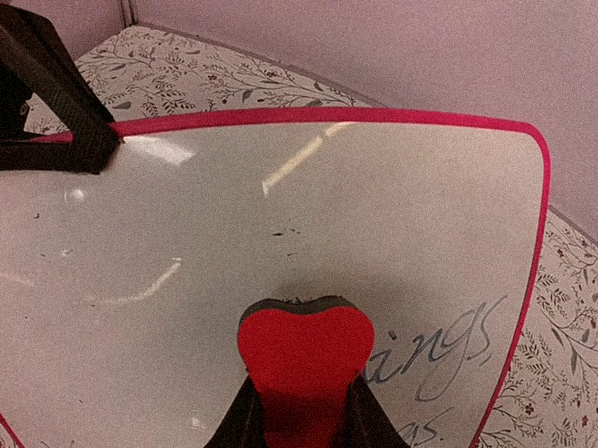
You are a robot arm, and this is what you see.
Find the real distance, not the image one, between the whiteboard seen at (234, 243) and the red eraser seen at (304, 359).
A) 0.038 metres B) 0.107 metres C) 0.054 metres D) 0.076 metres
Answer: C) 0.054 metres
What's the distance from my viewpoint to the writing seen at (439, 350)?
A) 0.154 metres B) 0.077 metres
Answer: A) 0.154 metres
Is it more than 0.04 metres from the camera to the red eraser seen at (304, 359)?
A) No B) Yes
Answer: B) Yes
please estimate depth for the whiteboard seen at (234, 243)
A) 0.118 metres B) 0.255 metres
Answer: A) 0.118 metres
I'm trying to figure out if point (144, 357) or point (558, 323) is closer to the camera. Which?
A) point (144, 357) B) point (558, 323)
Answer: A) point (144, 357)
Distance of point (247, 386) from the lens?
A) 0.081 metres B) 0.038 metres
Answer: A) 0.081 metres
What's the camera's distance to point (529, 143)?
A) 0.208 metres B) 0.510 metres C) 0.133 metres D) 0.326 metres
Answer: C) 0.133 metres
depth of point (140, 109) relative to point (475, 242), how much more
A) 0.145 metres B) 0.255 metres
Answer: B) 0.255 metres
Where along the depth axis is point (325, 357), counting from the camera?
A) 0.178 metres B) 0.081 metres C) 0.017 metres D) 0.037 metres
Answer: B) 0.081 metres
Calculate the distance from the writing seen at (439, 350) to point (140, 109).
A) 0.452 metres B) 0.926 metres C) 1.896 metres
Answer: A) 0.452 metres
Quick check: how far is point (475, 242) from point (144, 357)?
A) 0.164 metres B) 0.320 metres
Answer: A) 0.164 metres
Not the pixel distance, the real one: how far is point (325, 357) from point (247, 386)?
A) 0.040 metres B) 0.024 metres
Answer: B) 0.024 metres
